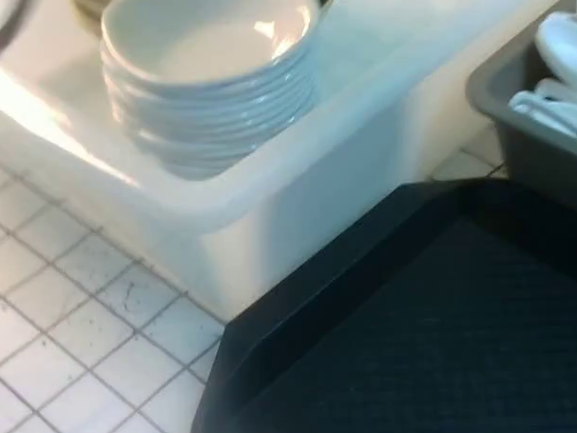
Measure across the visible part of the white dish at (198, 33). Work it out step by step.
Actual size ≈ 13.0 cm
Edges: (108, 53), (316, 1)
Size in the image = √((316 − 108)² + (53 − 1)²) = 214 px
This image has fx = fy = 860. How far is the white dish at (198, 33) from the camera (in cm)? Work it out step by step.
Distance from the camera = focal length × actual size ÷ size in the image = 860 × 13.0 ÷ 214 = 52.2 cm
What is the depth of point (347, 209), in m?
0.567
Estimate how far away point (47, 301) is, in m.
0.591
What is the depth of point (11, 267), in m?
0.614
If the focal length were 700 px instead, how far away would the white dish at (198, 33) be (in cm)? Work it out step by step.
Distance from the camera = focal length × actual size ÷ size in the image = 700 × 13.0 ÷ 214 = 42.5 cm
